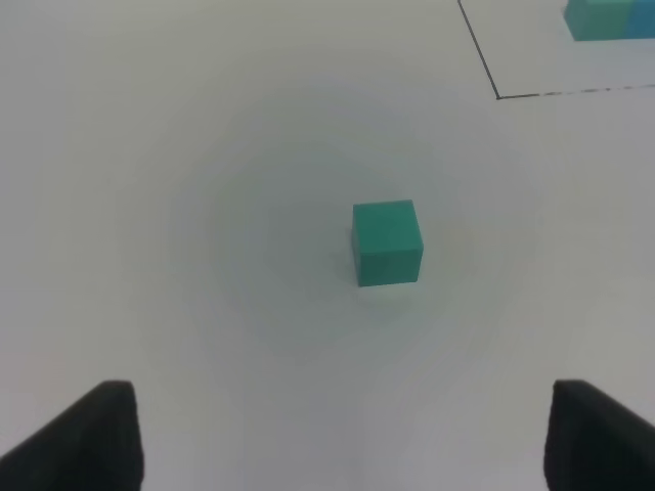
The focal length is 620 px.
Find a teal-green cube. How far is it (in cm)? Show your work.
Position in the image: (387, 242)
Opposite edges: (383, 203), (391, 283)
Size in the image = √((391 - 383)² + (283 - 203)²) = 80 px
True size ≈ 5.5 cm
Distance from the camera = focal length · true size / size in the image = 620 · 5.5 / 80 = 42.6 cm
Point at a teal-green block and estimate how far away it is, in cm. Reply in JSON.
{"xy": [592, 19], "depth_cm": 56.9}
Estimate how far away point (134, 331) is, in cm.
40.5
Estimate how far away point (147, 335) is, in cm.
40.4
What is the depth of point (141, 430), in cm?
36.6
